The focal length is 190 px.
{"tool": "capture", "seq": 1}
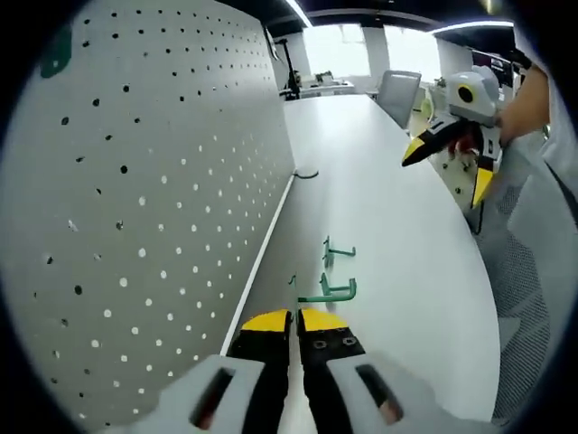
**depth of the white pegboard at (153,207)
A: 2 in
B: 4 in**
B

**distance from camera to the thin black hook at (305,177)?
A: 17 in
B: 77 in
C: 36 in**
A

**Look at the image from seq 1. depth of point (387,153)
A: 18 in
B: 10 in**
A

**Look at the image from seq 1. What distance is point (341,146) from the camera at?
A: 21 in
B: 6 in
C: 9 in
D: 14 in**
A

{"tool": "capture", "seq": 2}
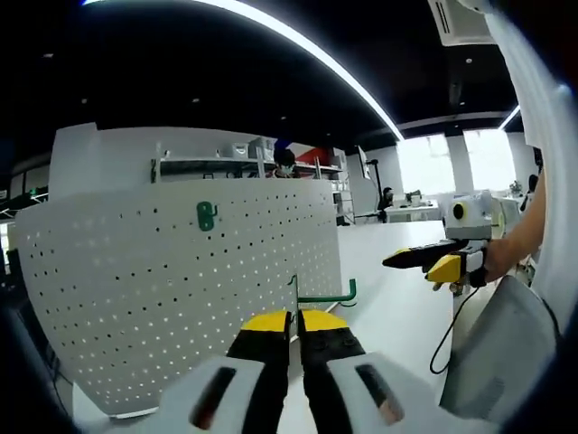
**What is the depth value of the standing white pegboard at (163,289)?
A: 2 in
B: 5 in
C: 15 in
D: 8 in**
D

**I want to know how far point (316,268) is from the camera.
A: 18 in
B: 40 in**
A

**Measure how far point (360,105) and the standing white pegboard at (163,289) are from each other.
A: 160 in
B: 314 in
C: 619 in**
A

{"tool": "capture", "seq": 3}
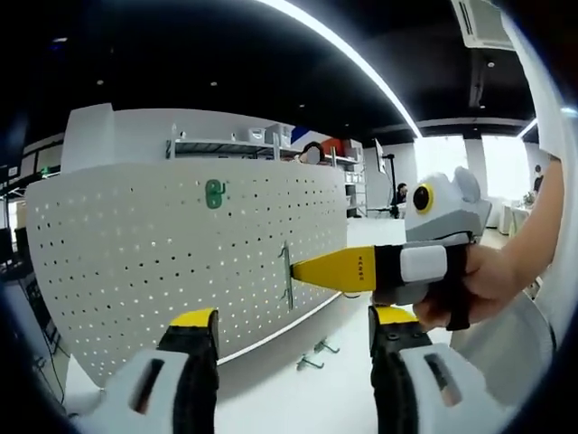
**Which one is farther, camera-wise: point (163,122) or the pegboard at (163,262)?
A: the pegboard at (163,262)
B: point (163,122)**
B

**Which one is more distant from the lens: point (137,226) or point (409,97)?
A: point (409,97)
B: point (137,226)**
A

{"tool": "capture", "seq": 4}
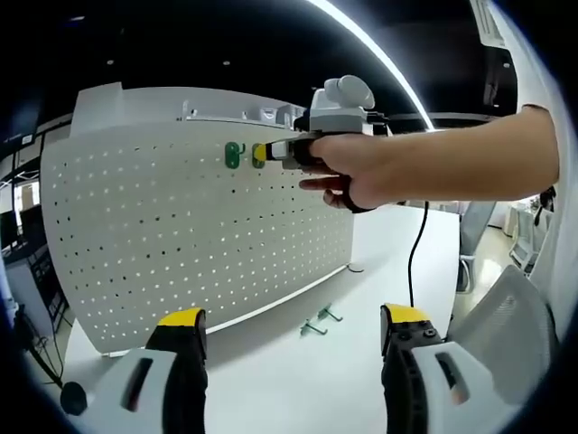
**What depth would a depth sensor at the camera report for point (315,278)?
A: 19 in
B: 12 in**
A

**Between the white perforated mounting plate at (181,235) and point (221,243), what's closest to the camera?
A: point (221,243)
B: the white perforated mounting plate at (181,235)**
B

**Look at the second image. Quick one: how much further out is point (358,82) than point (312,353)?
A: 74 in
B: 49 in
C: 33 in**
A

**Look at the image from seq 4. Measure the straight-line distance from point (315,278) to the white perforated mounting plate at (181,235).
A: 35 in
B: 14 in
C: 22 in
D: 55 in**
B

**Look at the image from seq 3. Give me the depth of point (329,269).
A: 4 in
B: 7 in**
A

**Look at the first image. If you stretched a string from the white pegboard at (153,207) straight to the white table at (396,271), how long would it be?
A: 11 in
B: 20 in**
A

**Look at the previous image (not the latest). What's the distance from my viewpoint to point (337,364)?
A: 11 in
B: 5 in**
A

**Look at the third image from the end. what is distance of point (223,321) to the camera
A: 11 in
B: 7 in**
A

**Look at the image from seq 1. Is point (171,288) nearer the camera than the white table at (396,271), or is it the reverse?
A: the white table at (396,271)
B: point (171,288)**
B

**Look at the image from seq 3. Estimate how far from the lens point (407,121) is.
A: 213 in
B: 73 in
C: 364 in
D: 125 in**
D

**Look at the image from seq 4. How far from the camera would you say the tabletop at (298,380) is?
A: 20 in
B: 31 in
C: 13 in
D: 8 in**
D

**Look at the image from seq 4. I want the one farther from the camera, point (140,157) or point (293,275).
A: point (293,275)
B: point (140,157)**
A

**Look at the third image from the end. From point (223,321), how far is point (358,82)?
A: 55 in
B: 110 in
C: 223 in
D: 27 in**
B

